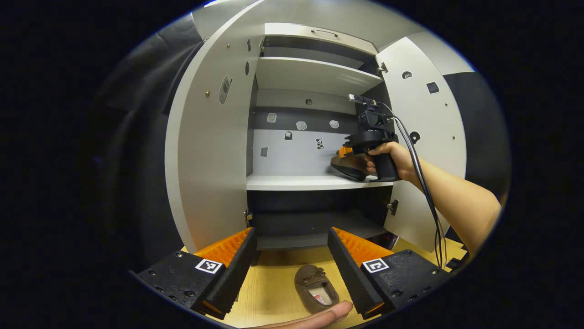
### What depth does the camera see pixel (319, 105) at (centimetres)?
Approx. 59.8 cm

### Please tell me whether pixel (387, 230) or pixel (191, 97) is farther from the camera.
Pixel (387, 230)

### Depth reading at pixel (309, 155) (centimetres)?
Approx. 61.5 cm

### which of pixel (315, 107) and pixel (250, 72) does the camera see from farther away
Pixel (315, 107)

### Say whether pixel (301, 219) is located less than 30 cm from the camera that shot this. (Y/N)
N

### What distance separates pixel (309, 155) from pixel (250, 72) (centimetres)?
Approx. 43.3 cm

